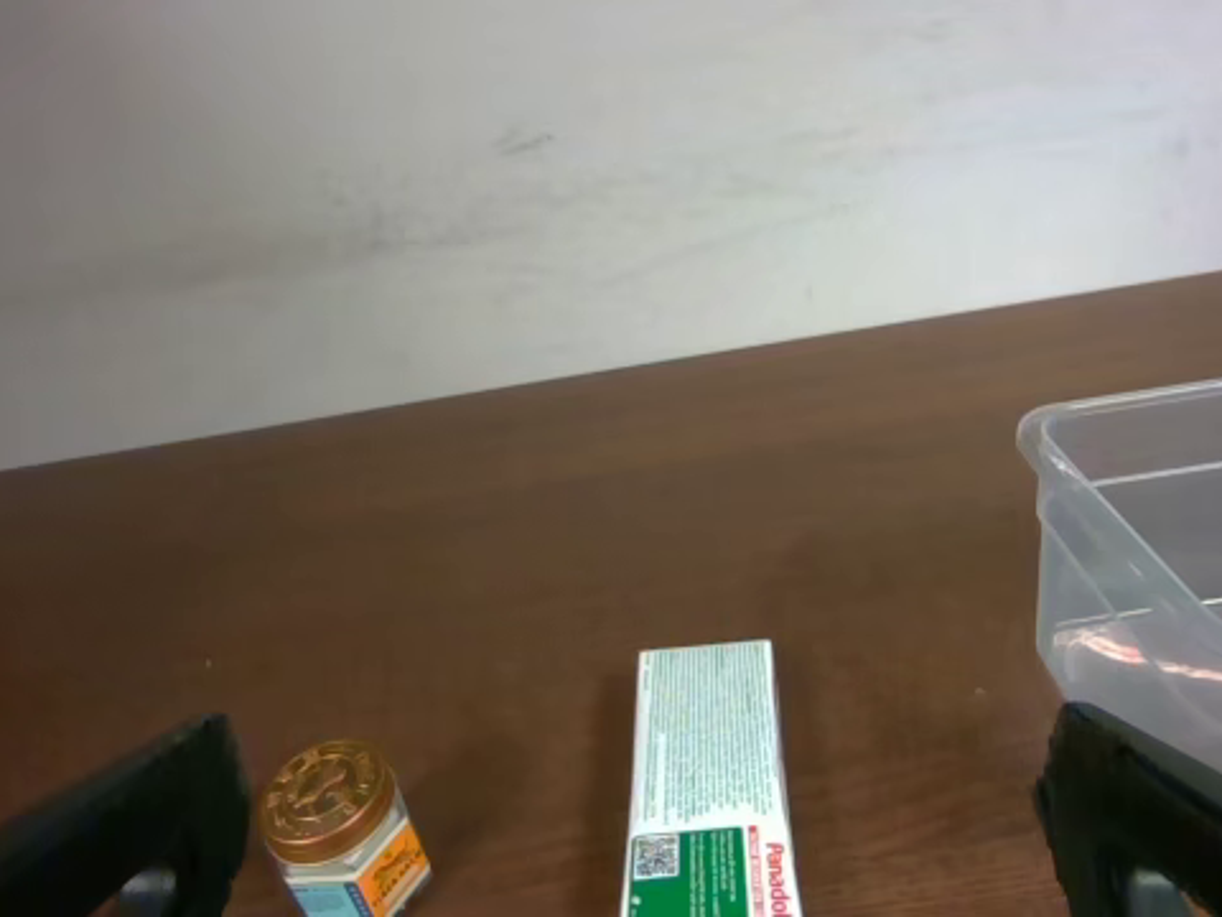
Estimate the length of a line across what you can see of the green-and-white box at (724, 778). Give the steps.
Real span ≈ 4.7 cm
Edges: (635, 778), (782, 778)
Span in the image = 782 - 635 = 147 px
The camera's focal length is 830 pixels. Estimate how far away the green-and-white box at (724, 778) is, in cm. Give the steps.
Distance = focal length * real span / span in the image = 830 * 4.7 / 147 = 26.5 cm
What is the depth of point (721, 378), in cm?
59.3
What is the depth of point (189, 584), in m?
0.459
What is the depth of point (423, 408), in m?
0.620
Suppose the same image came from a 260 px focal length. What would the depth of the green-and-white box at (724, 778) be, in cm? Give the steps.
Distance = focal length * real span / span in the image = 260 * 4.7 / 147 = 8.3 cm
